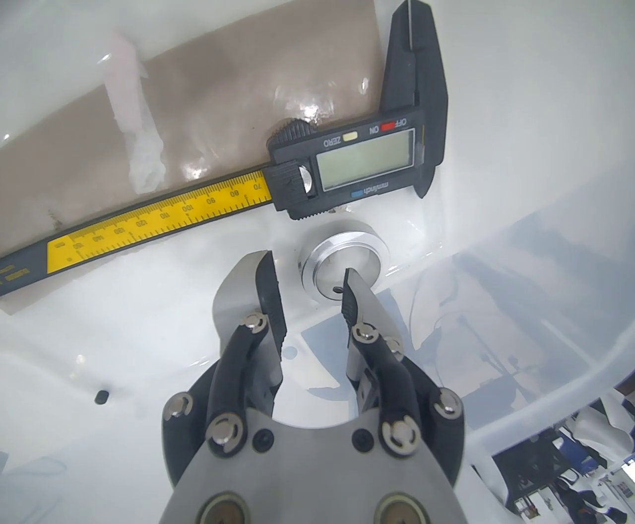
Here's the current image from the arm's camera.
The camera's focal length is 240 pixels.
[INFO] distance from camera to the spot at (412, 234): 0.141 m
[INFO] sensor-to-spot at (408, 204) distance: 0.128 m
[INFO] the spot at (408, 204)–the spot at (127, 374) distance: 0.210 m
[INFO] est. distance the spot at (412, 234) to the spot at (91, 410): 0.265 m
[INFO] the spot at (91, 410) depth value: 0.169 m
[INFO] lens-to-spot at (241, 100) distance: 0.087 m
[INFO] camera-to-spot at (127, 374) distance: 0.156 m
